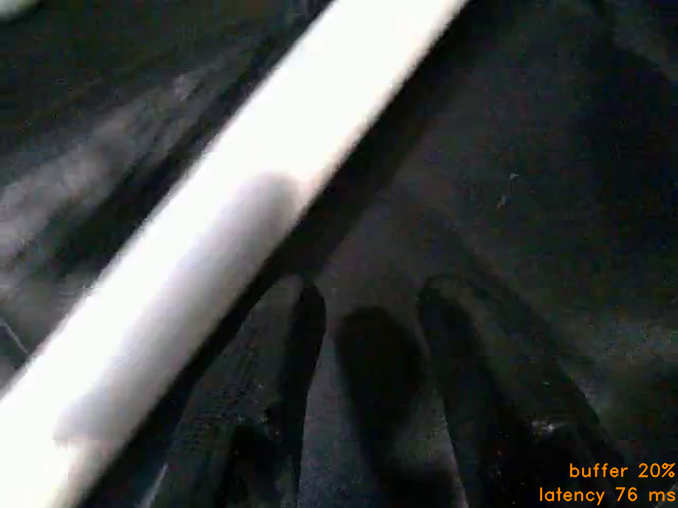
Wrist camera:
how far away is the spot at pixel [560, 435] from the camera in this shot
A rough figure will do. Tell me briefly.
The spot at pixel [560, 435] sits about 2 in away.
